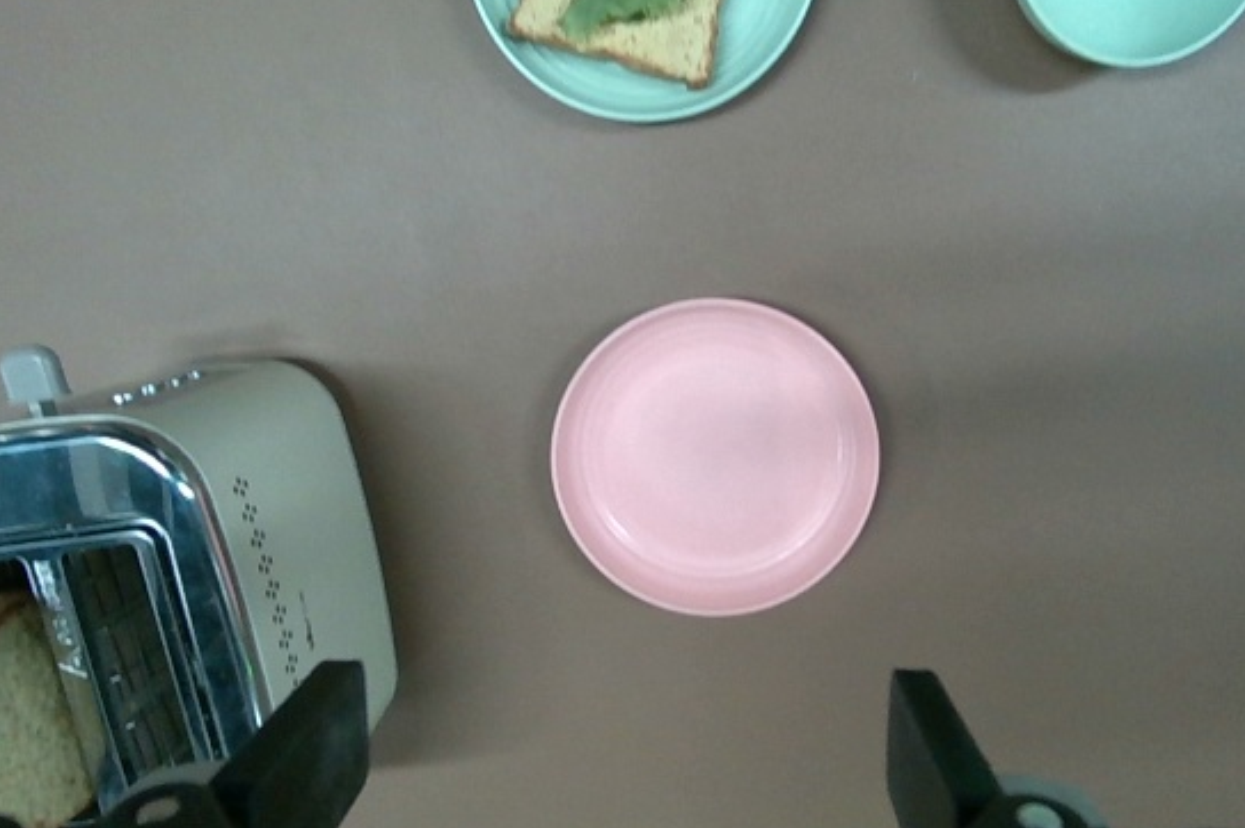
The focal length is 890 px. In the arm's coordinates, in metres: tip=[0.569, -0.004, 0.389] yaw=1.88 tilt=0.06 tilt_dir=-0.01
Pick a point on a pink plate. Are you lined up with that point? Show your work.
Pink plate: pixel (715, 456)
Spot straight below the gripper: (680, 392)
Offset right in the picture ≈ 0.021 m
Offset up in the picture ≈ -0.040 m
Picture right, in the arm's axes = (cos(yaw), sin(yaw)) = (cos(1.88), sin(1.88)) = (-0.304, 0.953)
Picture up, in the arm's axes = (-sin(yaw), cos(yaw)) = (-0.953, -0.304)
Move = offset right × picture right + offset up × picture up = 0.021 × (-0.304, 0.953) + (-0.040) × (-0.953, -0.304) = (0.032, 0.032) m
New position = tip + move = (0.569, -0.004) + (0.032, 0.032) = (0.601, 0.028) m
Length of the move = √(0.032² + 0.032²) = 0.045 m
Lined up (within 0.02 m)? 0.045 ≥ 0.02, so no
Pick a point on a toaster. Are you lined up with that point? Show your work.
Toaster: pixel (188, 556)
Spot straight below the gripper: (680, 392)
Offset right in the picture ≈ -0.215 m
Offset up in the picture ≈ -0.043 m
Picture right, in the arm's axes = (cos(yaw), sin(yaw)) = (cos(1.88), sin(1.88)) = (-0.304, 0.953)
Picture up, in the arm's axes = (-sin(yaw), cos(yaw)) = (-0.953, -0.304)
Move = offset right × picture right + offset up × picture up = -0.215 × (-0.304, 0.953) + (-0.043) × (-0.953, -0.304) = (0.106, -0.192) m
New position = tip + move = (0.569, -0.004) + (0.106, -0.192) = (0.675, -0.196) m
Length of the move = √(0.106² + (-0.192)²) = 0.219 m
Lined up (within 0.02 m)? 0.219 ≥ 0.02, so no
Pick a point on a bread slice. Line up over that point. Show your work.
Bread slice: pixel (10, 705)
Spot straight below the gripper: (680, 392)
Offset right in the picture ≈ -0.298 m
Offset up in the picture ≈ -0.107 m
Picture right, in the arm's axes = (cos(yaw), sin(yaw)) = (cos(1.88), sin(1.88)) = (-0.304, 0.953)
Picture up, in the arm's axes = (-sin(yaw), cos(yaw)) = (-0.953, -0.304)
Move = offset right × picture right + offset up × picture up = -0.298 × (-0.304, 0.953) + (-0.107) × (-0.953, -0.304) = (0.193, -0.251) m
New position = tip + move = (0.569, -0.004) + (0.193, -0.251) = (0.762, -0.255) m
Length of the move = √(0.193² + (-0.251)²) = 0.317 m
Lined up before moving (within 0.02 m)? 0.317 ≥ 0.02, so no
